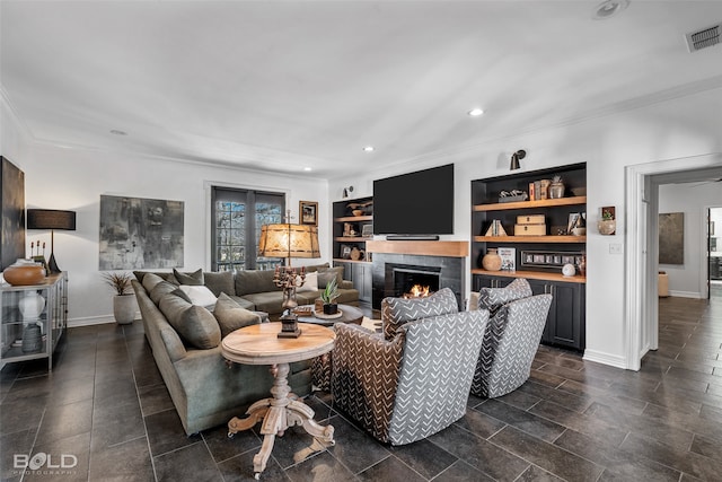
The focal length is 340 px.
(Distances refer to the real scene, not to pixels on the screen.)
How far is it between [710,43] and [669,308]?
588cm

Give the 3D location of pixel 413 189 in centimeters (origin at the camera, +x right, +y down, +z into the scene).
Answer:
(88, -87, 565)

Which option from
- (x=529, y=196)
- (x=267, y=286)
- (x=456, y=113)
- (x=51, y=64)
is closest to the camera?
(x=51, y=64)

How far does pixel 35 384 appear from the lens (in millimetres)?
2994

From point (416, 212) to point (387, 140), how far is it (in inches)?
56.4

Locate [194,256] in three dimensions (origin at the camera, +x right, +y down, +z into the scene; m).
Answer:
(-2.91, 0.28, 5.88)

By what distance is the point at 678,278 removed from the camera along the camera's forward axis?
7703 mm

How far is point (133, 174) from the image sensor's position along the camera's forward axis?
536 centimetres

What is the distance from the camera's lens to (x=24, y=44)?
2.37 metres

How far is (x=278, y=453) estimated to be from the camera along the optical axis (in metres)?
2.04

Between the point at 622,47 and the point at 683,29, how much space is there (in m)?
0.31

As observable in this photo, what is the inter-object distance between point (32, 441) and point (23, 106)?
331 centimetres

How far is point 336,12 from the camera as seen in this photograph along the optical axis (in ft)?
6.62

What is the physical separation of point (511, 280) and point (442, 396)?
8.55 feet

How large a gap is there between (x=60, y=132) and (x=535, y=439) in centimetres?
605

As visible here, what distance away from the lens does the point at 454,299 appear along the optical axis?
2336 mm

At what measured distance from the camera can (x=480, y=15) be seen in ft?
6.64

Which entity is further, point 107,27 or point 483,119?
point 483,119

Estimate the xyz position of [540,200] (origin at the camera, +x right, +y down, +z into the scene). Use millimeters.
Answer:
(2241, -506, 4188)

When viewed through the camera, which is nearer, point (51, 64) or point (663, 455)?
point (663, 455)

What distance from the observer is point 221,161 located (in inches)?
230

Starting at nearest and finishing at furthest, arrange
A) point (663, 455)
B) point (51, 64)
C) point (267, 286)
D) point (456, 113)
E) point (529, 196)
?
1. point (663, 455)
2. point (51, 64)
3. point (456, 113)
4. point (529, 196)
5. point (267, 286)

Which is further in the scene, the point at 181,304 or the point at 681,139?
the point at 681,139
